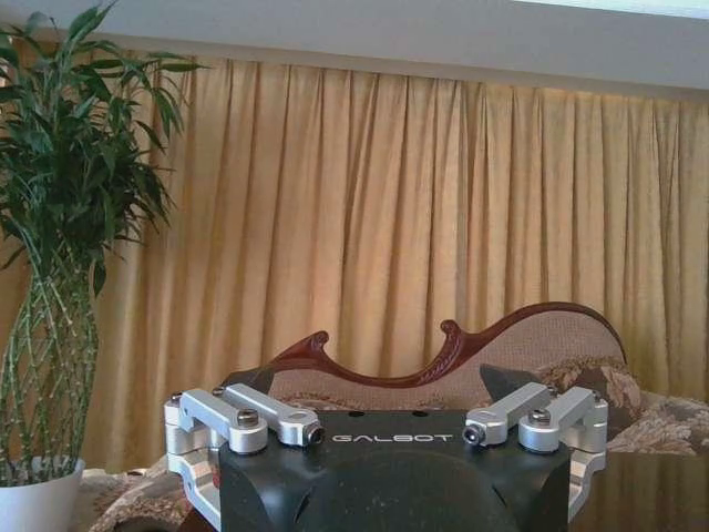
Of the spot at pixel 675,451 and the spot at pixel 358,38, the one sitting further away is the spot at pixel 358,38.
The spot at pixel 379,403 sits 1.75 meters from the camera.
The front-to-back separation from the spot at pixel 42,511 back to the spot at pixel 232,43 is 0.65 meters.
